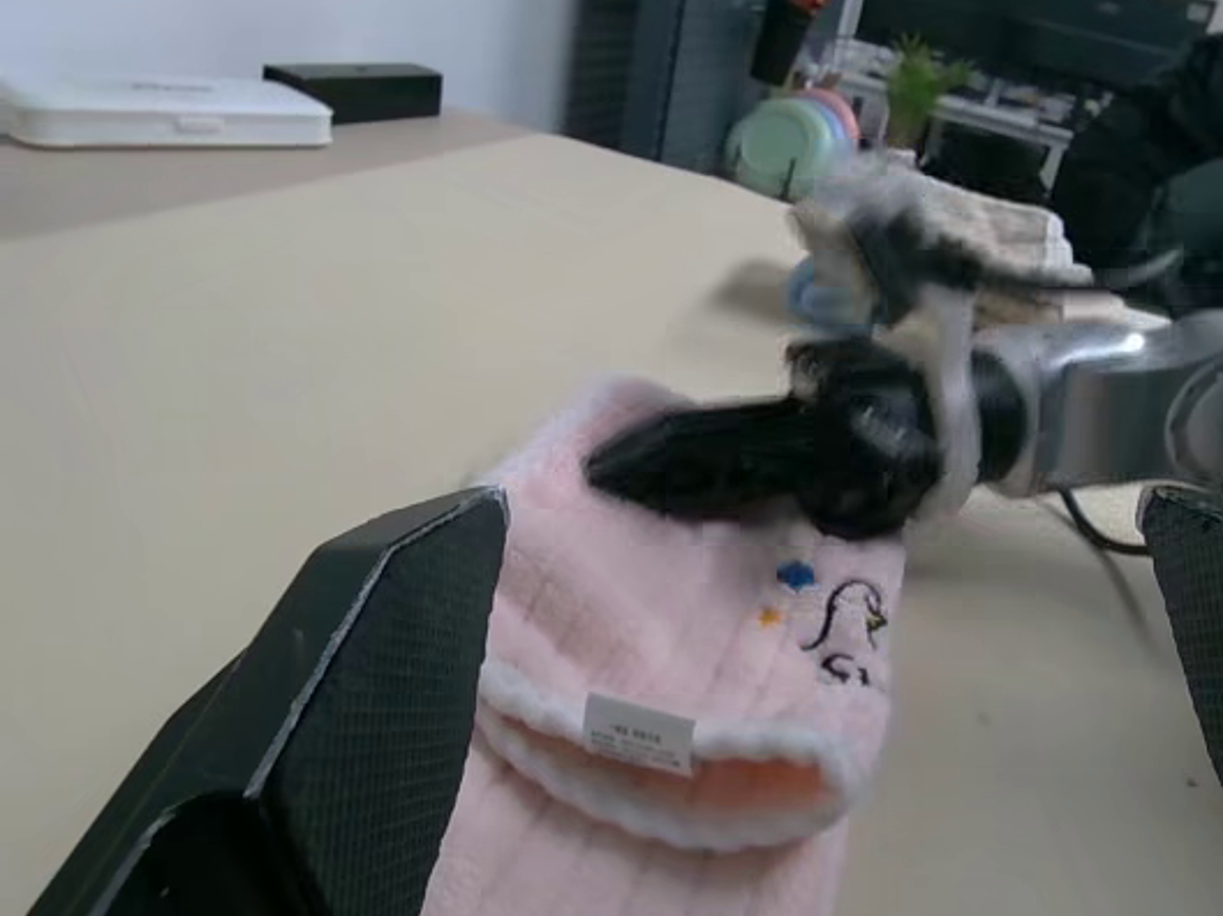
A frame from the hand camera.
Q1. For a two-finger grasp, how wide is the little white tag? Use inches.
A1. 0.5 in

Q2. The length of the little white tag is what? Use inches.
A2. 1.0 in

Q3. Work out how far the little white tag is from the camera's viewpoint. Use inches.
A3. 7.7 in

